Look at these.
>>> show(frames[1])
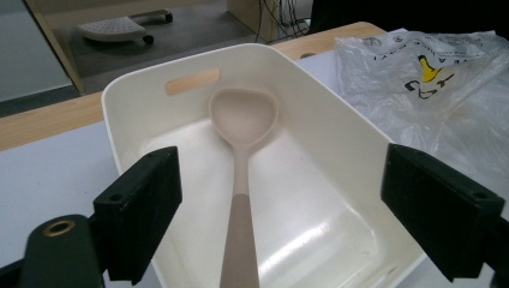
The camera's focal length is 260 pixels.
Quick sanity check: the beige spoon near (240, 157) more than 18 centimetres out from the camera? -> yes
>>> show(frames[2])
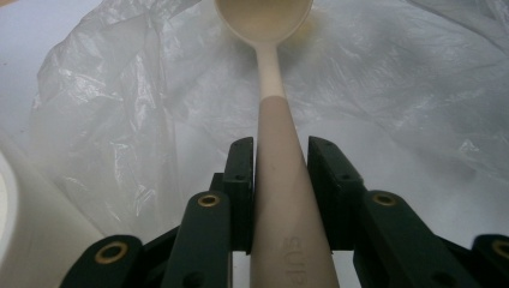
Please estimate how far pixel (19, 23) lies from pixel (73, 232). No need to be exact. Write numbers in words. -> twenty-five centimetres
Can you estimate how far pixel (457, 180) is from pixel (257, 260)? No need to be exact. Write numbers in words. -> nineteen centimetres
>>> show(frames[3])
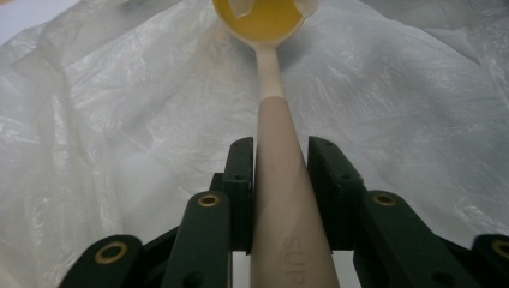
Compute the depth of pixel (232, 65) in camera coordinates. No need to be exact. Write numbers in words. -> twenty-three centimetres
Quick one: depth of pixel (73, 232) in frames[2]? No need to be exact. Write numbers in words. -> fifteen centimetres
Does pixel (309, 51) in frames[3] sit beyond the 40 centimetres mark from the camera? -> no
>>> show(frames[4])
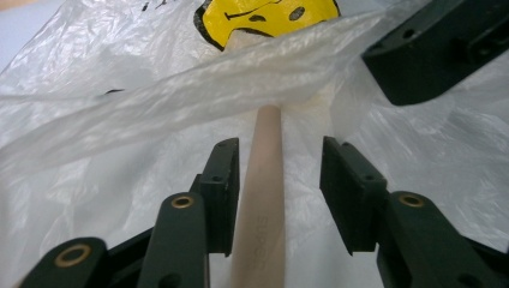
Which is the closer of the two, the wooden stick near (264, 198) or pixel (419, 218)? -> pixel (419, 218)
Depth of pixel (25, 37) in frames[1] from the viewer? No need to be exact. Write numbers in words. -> one hundred three centimetres
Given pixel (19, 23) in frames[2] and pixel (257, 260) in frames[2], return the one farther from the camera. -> pixel (19, 23) in frames[2]
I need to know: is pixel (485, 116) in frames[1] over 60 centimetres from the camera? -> no
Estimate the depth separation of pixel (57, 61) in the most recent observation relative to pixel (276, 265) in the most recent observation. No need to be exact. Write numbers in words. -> eleven centimetres
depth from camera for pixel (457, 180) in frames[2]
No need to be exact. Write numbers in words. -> eighteen centimetres
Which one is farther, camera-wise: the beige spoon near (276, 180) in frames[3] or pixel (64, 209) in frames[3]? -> pixel (64, 209) in frames[3]
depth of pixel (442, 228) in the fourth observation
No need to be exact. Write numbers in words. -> six centimetres
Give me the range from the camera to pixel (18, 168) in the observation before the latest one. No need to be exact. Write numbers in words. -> seventeen centimetres
